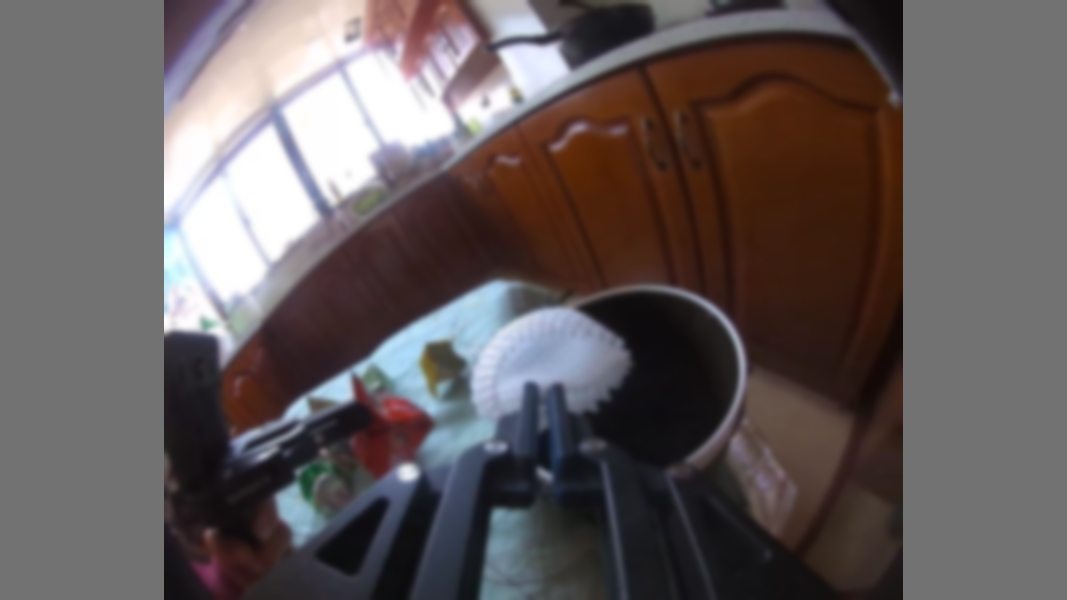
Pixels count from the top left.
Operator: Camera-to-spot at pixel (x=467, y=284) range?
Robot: 170.4 cm
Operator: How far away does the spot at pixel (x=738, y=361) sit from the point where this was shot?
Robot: 16.6 cm
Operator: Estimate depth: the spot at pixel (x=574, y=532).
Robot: 16.8 cm
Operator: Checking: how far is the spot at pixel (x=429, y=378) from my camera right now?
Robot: 31.6 cm
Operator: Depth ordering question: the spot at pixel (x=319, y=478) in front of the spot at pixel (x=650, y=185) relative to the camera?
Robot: Yes
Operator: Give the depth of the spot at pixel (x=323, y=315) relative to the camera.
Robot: 128.9 cm
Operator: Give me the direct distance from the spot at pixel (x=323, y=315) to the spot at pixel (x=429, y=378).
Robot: 147.5 cm
